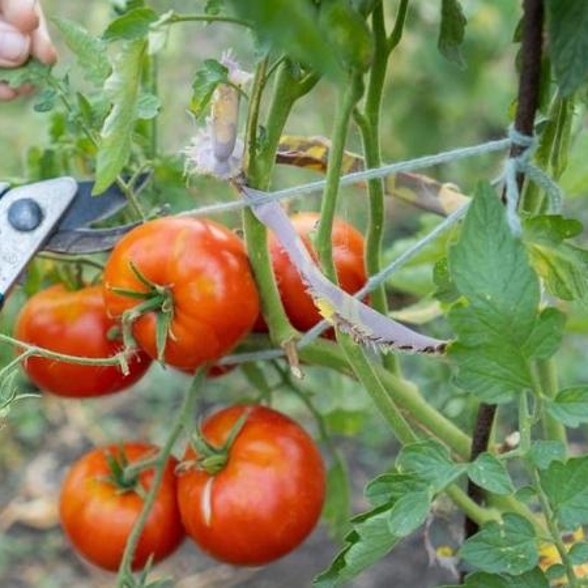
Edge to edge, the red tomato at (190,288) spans 2.8 inches.
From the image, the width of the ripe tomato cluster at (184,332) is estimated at 6.4 inches.
